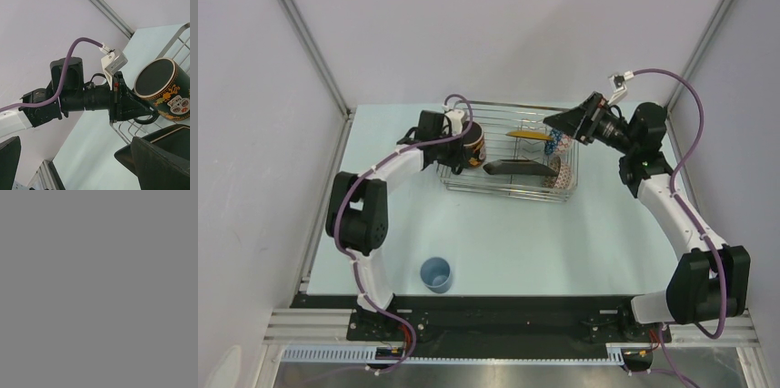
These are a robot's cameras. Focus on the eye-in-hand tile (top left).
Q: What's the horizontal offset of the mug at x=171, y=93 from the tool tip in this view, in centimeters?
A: 19.0 centimeters to the right to line up with the mug at x=171, y=93.
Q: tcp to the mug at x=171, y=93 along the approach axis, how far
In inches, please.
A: 7.8 inches in the pointing direction.
